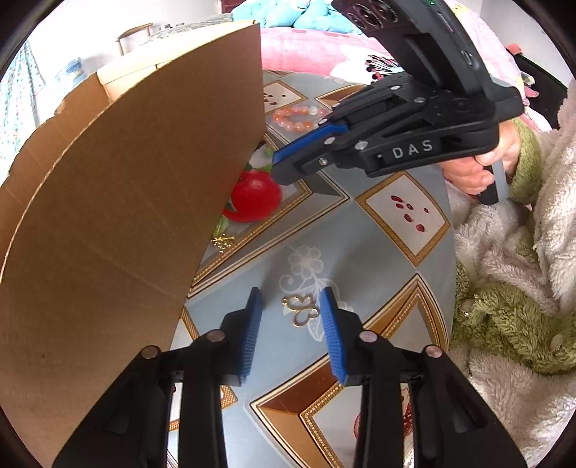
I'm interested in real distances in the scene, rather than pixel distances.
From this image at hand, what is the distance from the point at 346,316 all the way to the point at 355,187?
10.9 cm

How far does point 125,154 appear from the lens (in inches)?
2.13

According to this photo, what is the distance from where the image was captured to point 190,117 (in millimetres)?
82

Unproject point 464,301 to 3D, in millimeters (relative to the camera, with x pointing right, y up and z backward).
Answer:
(171, -57, -158)

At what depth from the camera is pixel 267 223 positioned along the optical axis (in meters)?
0.151

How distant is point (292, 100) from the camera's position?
22.5 cm

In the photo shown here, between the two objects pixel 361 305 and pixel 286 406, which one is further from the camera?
pixel 361 305

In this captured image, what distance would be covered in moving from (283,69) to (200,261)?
0.375 metres

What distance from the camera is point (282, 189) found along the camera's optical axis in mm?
165

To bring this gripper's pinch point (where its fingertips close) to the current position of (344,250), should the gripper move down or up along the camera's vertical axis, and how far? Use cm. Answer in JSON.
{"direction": "up", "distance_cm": 3.0}

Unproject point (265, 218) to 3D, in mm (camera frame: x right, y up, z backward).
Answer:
(-15, 17, -153)

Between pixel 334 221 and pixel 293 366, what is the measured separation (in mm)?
98

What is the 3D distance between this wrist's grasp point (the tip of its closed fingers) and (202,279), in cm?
5.6

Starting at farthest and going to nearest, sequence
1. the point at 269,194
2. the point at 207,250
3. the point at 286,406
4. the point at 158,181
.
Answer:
the point at 269,194 → the point at 207,250 → the point at 286,406 → the point at 158,181

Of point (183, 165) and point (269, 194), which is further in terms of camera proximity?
point (269, 194)

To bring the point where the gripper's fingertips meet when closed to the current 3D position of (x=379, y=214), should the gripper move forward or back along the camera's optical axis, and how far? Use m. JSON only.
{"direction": "forward", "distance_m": 0.022}

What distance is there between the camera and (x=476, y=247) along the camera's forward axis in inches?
6.82

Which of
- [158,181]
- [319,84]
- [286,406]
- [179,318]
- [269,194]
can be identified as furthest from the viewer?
[319,84]

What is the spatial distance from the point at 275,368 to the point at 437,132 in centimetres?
14.4

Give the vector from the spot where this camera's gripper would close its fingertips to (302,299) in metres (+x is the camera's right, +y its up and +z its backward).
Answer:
(0.009, 0.001, 0.003)

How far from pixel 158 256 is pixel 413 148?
130 millimetres

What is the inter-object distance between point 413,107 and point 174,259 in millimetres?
152

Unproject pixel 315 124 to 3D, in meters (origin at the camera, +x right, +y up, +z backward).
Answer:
(0.027, 0.119, -0.198)

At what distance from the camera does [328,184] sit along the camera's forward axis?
0.166 meters

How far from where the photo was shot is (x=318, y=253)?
140 mm

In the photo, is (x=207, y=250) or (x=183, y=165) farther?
(x=207, y=250)

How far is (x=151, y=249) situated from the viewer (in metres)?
0.083
